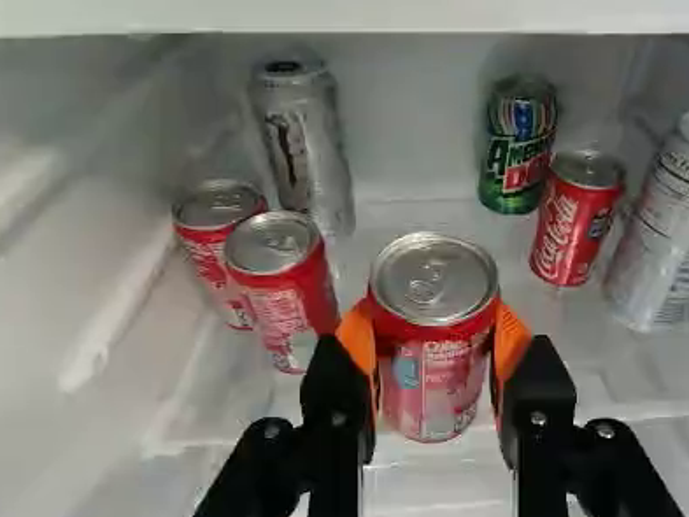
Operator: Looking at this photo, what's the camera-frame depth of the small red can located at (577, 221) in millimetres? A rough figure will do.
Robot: 297 mm
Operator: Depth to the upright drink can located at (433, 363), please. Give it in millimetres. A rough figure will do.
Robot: 185 mm
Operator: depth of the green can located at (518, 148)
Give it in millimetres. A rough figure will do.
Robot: 361 mm
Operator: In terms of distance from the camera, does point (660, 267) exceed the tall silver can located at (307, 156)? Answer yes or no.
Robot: no
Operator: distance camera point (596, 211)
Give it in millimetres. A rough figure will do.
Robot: 287 mm
